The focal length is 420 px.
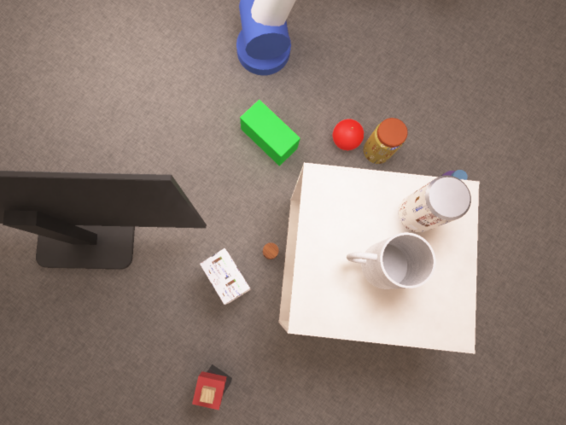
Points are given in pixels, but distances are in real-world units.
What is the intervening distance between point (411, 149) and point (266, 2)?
475 millimetres

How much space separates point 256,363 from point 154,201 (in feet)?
1.61

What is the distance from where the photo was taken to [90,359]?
2.951 ft

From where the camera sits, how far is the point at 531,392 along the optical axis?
3.117 ft

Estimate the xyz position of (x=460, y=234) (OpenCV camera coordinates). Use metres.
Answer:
(0.299, 0.037, 0.725)

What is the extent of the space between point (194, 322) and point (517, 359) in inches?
28.89

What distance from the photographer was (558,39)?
1.13 metres

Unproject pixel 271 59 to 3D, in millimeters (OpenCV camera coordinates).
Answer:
(-28, -371, 1029)

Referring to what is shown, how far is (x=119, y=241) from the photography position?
94.4 cm

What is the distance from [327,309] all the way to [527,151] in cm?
71.3

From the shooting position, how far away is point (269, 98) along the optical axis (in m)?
1.05

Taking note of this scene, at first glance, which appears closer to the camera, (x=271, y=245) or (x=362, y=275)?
(x=362, y=275)

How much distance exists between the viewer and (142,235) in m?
0.96

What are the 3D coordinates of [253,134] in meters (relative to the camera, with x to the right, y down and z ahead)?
(-0.068, -0.180, 0.974)

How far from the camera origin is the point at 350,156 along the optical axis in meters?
1.03

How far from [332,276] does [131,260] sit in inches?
19.44

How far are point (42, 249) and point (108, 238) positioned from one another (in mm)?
153

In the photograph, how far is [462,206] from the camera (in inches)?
23.87

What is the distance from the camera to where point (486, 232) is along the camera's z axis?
3.331 ft
